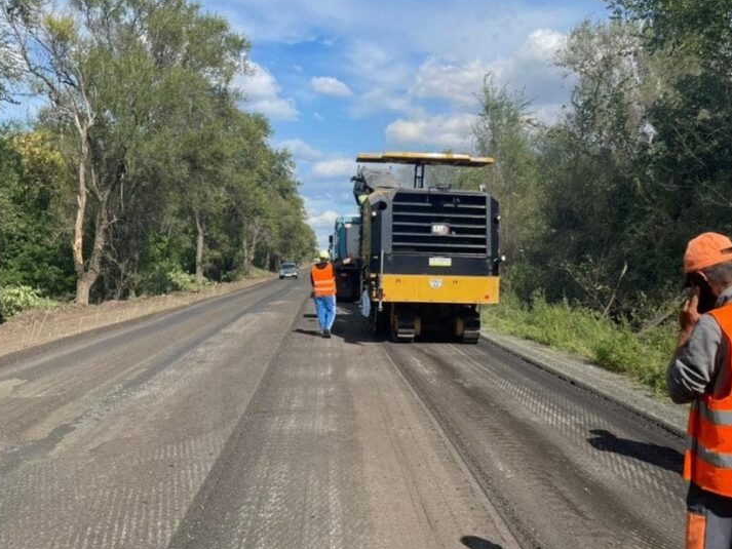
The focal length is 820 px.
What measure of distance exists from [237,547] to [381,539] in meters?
0.84

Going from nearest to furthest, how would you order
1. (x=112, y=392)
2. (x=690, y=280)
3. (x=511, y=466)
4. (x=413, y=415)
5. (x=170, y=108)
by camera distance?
1. (x=690, y=280)
2. (x=511, y=466)
3. (x=413, y=415)
4. (x=112, y=392)
5. (x=170, y=108)

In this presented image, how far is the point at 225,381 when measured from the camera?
11.1m

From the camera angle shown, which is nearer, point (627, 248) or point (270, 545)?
point (270, 545)

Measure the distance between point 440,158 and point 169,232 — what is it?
123 ft

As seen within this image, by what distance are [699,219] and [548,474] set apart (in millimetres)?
12050

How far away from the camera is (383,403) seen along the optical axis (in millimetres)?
9408

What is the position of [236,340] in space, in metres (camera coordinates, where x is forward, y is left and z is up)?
(16.73, 2.59, -1.33)

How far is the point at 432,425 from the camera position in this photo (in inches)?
321

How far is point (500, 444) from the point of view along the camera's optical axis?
729 cm

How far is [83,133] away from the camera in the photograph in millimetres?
33962

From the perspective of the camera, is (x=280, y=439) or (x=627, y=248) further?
(x=627, y=248)

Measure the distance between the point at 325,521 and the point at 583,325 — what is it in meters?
13.3

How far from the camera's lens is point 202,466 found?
6.63 meters

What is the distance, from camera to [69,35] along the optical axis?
107 feet

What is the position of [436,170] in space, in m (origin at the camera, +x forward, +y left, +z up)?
(28.58, -2.51, 3.65)

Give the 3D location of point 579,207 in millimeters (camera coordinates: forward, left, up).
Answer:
(23448, -6255, 1954)

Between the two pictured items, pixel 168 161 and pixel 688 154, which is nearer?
pixel 688 154

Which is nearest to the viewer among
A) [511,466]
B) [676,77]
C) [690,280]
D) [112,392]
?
[690,280]

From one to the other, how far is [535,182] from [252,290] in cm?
2367

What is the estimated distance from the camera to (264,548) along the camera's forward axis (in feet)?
15.6

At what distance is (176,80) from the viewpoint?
3484cm

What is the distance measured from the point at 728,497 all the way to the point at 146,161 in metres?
34.0
